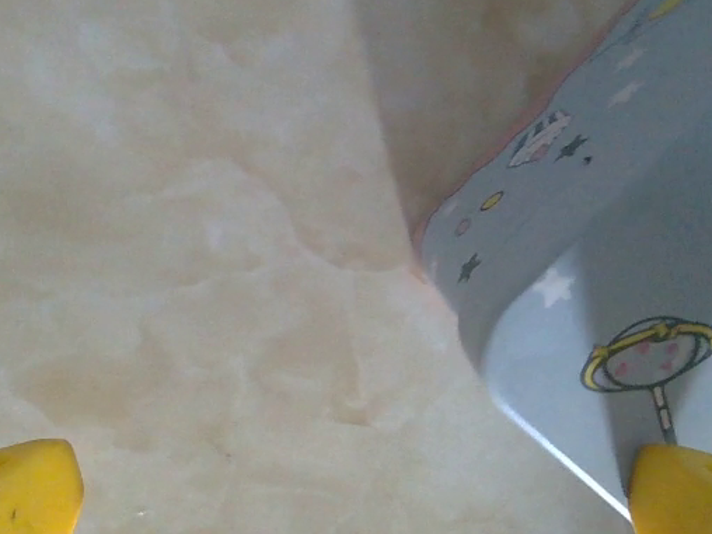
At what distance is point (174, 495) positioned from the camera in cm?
13.5

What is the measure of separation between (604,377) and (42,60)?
0.452 feet

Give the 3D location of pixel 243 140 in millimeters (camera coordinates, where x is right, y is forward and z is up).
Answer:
(-29, 143, 33)

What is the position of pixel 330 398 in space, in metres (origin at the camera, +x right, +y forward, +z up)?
(-0.007, 0.149, -0.036)

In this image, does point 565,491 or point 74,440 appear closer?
point 74,440

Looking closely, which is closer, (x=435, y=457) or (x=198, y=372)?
(x=198, y=372)

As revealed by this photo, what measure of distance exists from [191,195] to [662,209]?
0.104m

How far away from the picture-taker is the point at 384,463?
6.05 inches

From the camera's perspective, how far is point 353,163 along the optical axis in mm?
153

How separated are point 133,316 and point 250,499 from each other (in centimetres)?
5.6

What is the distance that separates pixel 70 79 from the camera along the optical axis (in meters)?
0.130

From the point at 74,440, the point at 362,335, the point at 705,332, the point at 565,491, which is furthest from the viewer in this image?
the point at 565,491

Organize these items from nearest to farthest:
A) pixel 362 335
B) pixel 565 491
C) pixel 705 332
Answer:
pixel 705 332 → pixel 362 335 → pixel 565 491

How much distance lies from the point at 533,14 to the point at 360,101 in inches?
2.63

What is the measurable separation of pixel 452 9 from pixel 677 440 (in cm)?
13.1

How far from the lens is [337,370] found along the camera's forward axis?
0.492ft

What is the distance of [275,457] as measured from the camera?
144 millimetres

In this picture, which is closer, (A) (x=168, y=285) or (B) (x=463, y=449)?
(A) (x=168, y=285)

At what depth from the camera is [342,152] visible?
0.152 meters

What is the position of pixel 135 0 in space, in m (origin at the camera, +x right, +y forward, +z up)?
(-0.055, 0.136, 0.066)

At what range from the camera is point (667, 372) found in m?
0.090

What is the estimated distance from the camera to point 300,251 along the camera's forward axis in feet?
0.484

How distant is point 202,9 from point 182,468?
0.383 ft
